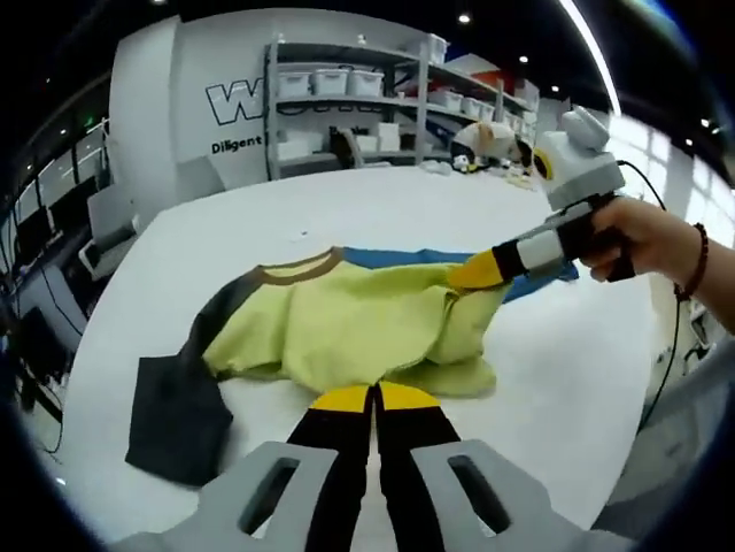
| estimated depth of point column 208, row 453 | 11.2 centimetres |
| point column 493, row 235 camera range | 47.3 centimetres |
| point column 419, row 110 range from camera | 206.6 centimetres |
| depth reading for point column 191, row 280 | 31.7 centimetres |
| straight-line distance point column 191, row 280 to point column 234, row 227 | 20.9 centimetres |
